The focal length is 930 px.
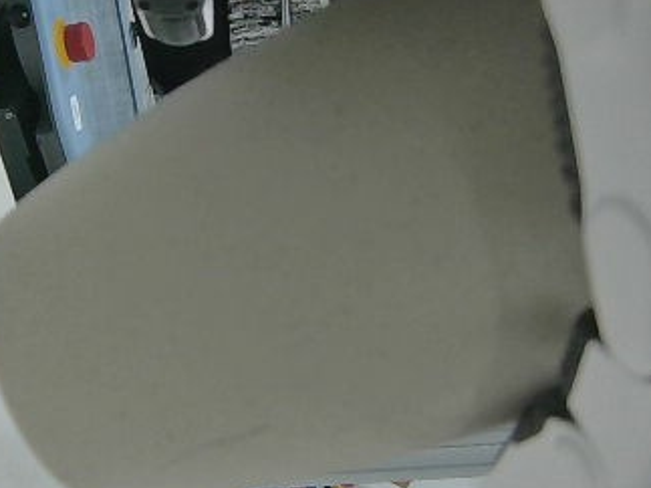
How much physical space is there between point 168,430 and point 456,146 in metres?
0.056

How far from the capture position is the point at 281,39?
0.119m

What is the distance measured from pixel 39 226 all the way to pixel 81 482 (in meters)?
0.038

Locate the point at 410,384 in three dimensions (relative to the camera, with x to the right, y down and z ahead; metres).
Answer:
(0.010, 0.016, 0.113)

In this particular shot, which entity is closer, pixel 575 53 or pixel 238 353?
pixel 575 53

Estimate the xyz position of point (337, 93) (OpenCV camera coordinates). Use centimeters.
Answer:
(0.1, -1.8, 11.0)

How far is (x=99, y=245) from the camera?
12.4cm

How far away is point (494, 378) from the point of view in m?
0.111

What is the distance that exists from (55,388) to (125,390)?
11 mm

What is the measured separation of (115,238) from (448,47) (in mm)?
50

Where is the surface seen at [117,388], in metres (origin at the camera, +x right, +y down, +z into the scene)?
(-0.028, 0.019, 0.127)

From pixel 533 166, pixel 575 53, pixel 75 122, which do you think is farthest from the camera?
pixel 75 122

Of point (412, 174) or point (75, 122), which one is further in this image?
point (75, 122)

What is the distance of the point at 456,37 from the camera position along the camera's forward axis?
0.346ft

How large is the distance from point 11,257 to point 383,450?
5.9 centimetres

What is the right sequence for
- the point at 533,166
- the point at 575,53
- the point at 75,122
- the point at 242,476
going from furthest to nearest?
1. the point at 75,122
2. the point at 242,476
3. the point at 533,166
4. the point at 575,53

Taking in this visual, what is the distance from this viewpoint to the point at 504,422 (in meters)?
0.118

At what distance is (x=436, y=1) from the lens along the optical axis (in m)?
0.108

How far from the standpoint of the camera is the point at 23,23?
619 mm

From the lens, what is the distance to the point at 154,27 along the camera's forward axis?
0.192m

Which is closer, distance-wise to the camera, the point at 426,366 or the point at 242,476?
the point at 426,366

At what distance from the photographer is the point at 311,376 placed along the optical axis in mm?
116

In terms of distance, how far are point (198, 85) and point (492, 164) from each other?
4.3 cm
